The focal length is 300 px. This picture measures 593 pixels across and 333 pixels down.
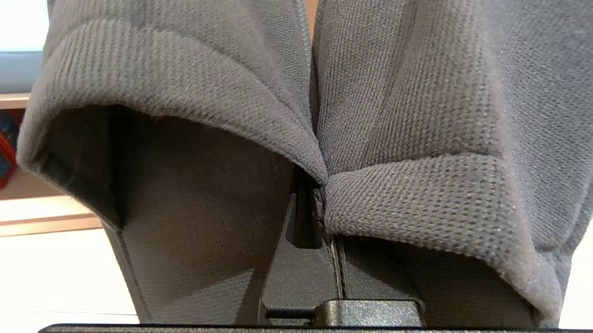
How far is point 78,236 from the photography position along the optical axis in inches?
32.80

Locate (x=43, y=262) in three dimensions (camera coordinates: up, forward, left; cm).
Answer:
(-25.0, 77.7, 66.7)

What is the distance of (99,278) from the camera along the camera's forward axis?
2.497 feet

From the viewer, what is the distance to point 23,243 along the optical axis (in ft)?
2.66

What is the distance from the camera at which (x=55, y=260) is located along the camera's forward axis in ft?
2.57

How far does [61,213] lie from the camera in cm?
79.5

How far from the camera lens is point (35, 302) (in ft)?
2.31

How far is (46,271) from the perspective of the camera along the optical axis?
763 mm

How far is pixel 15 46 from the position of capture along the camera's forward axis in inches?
20.63

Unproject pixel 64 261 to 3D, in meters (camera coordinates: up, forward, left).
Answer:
(-0.247, 0.784, 0.617)

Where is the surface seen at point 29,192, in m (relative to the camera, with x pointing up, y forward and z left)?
(-0.070, 0.831, 0.750)

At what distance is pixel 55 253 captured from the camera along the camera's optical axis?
79.6 cm

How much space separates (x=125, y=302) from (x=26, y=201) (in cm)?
40.9
